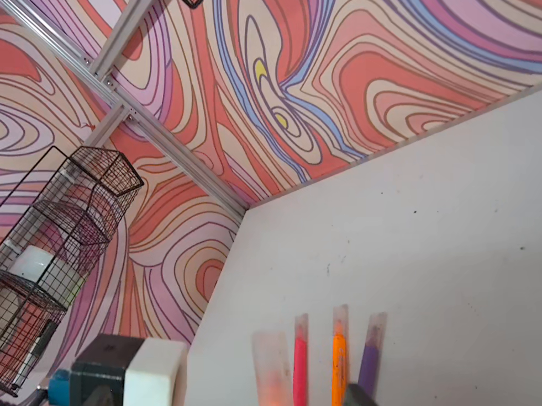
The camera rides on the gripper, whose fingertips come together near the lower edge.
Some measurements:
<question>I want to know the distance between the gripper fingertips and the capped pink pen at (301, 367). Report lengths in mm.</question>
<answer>Distance from the fingertips to the capped pink pen at (301, 367): 427 mm.</answer>
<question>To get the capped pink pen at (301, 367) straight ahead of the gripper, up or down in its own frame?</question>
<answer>For pointing at the capped pink pen at (301, 367), the required vertical shift in the gripper frame is down.</answer>
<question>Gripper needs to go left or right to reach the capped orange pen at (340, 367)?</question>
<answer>Measured against the claw, the capped orange pen at (340, 367) lies right.</answer>
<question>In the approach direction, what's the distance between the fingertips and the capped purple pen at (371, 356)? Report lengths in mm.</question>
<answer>Depth-wise, along the approach, the capped purple pen at (371, 356) lies in front of the fingers by 225 mm.</answer>
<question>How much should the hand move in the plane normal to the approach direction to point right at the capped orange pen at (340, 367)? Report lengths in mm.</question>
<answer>To center the capped orange pen at (340, 367) on the tool axis, the gripper moves 142 mm right and 275 mm down.</answer>
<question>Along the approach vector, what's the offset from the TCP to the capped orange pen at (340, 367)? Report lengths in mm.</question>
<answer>The forward distance from the fingertips along the tool axis to the capped orange pen at (340, 367) is 236 mm.</answer>
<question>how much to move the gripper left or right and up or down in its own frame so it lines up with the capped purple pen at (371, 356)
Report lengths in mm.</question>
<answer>The alignment correction needed for the capped purple pen at (371, 356) in the gripper's own frame is 170 mm right and 247 mm down.</answer>
